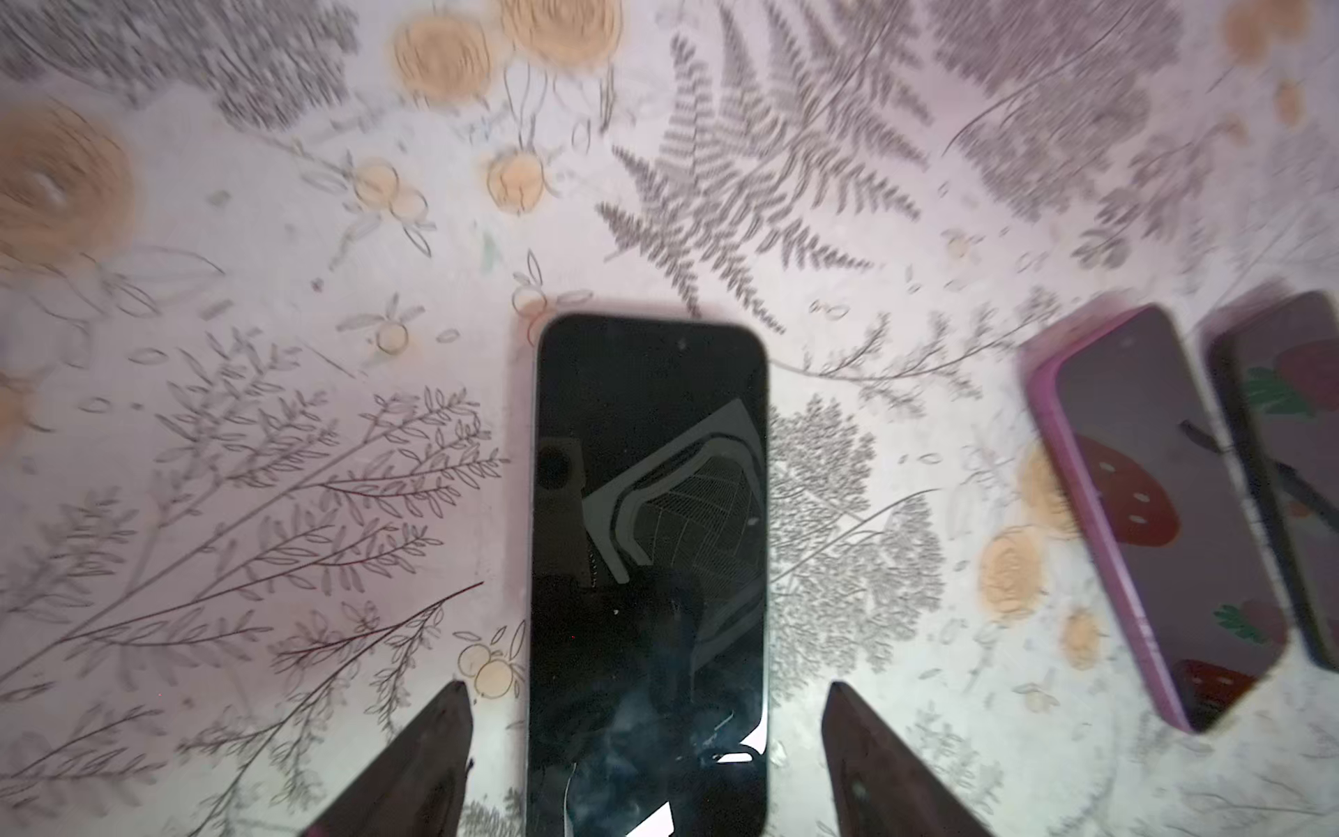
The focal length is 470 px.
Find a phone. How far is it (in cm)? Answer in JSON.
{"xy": [648, 545], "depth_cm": 13.1}
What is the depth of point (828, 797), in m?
0.14
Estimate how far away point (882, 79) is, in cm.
16.6
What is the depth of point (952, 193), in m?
0.17
